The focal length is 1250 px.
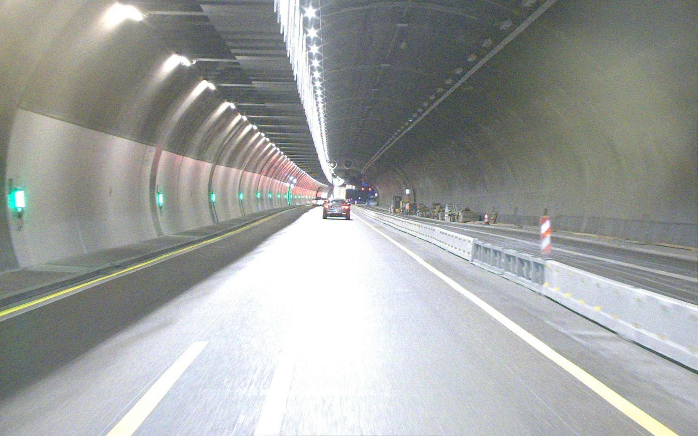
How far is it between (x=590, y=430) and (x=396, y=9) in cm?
3695

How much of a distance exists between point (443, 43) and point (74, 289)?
35.2 meters

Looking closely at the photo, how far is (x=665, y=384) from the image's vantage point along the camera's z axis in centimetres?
1019

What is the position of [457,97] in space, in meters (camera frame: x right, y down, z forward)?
(6.18, -6.47, 69.53)

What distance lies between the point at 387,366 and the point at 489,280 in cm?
1144

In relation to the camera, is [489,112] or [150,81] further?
[489,112]

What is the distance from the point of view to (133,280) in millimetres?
21643

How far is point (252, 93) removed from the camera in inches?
1878

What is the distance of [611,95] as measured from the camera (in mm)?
42431

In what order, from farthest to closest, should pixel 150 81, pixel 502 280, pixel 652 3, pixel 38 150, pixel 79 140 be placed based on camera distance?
pixel 150 81 → pixel 652 3 → pixel 79 140 → pixel 38 150 → pixel 502 280

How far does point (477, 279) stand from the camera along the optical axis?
22535 mm

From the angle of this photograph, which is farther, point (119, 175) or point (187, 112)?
point (187, 112)

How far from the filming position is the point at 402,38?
5090cm

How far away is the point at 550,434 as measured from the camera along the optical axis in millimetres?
7944

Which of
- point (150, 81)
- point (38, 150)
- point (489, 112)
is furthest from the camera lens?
point (489, 112)

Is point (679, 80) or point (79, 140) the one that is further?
point (679, 80)

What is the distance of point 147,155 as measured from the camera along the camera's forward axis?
3808 centimetres

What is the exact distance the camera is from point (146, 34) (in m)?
28.2

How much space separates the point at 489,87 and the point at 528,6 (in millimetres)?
21347

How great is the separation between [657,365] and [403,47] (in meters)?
43.3

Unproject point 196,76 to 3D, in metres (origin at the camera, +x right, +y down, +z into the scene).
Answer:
(-4.58, -4.17, 38.05)

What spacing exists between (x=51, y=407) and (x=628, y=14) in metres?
27.0

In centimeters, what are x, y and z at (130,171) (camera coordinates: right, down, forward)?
(-618, -119, 3555)
